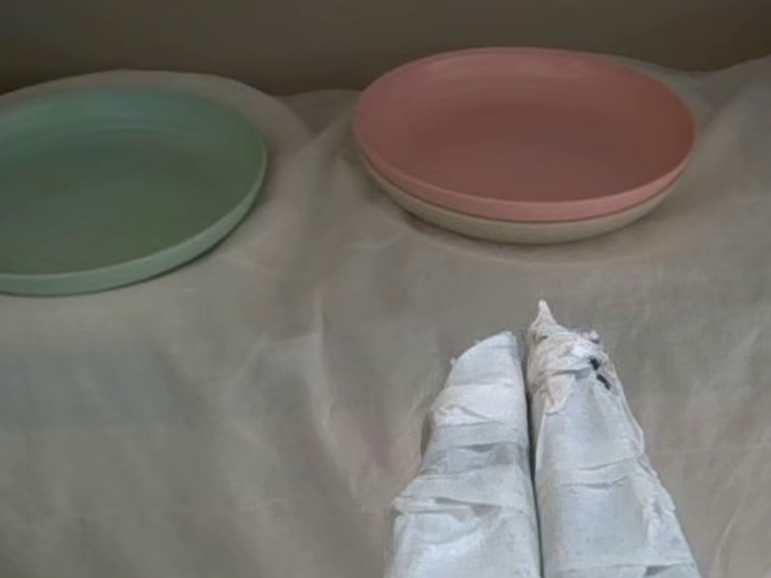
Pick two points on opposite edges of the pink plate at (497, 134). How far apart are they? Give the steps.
Real size ≈ 18.5 cm
Endpoints: (355, 134), (694, 134)
Apparent size = 694 − 355 = 339 px
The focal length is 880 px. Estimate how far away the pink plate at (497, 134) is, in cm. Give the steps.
Distance from the camera = focal length × real size ÷ apparent size = 880 × 18.5 ÷ 339 = 48.0 cm
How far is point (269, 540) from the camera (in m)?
0.499
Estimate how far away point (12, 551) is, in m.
0.495
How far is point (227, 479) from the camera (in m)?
0.465
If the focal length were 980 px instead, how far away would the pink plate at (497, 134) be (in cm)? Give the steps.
Distance from the camera = focal length × real size ÷ apparent size = 980 × 18.5 ÷ 339 = 53.5 cm
